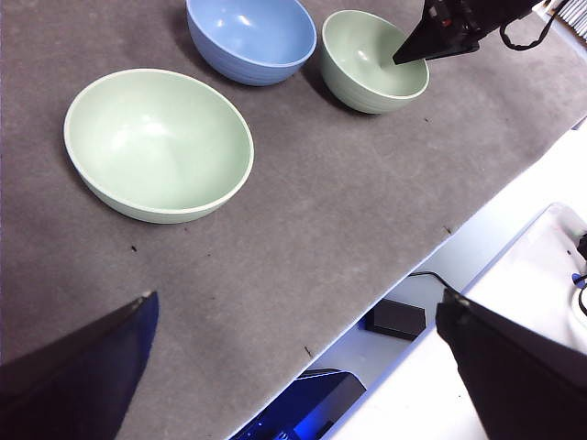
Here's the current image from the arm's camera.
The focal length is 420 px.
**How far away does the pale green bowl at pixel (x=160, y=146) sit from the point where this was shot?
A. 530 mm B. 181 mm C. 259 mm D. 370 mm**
D

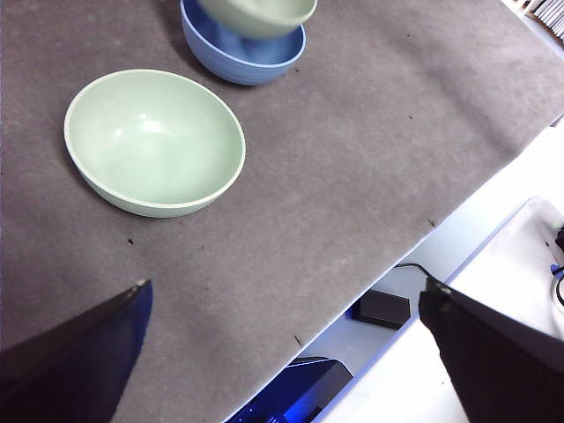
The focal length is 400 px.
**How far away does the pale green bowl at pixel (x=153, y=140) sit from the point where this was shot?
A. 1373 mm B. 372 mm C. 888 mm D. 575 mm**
B

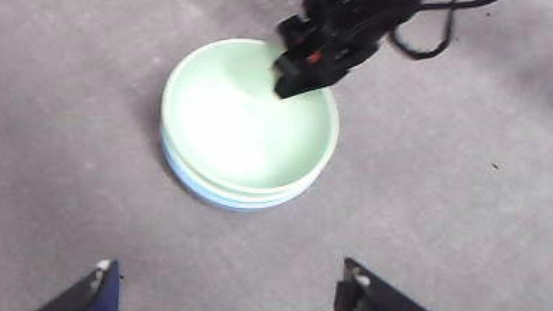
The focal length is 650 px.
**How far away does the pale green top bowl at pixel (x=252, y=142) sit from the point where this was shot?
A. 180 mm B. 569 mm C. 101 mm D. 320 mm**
B

